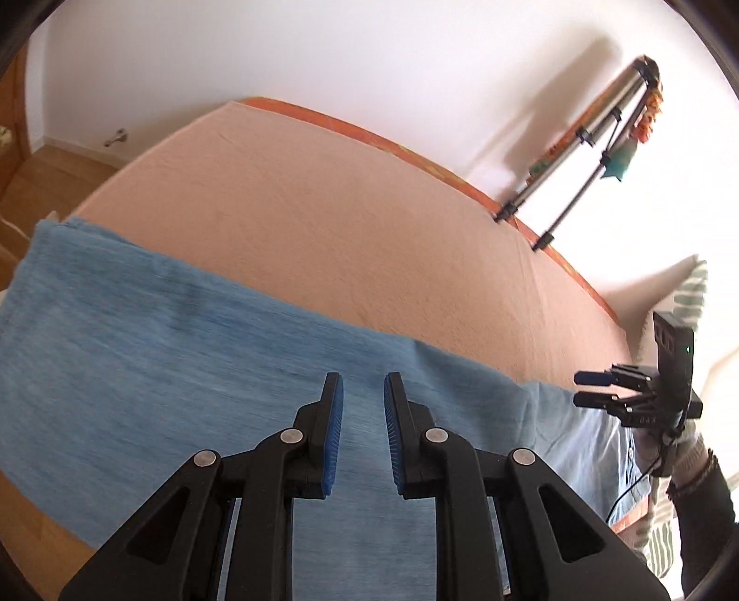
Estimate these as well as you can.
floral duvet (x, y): Not in this picture.
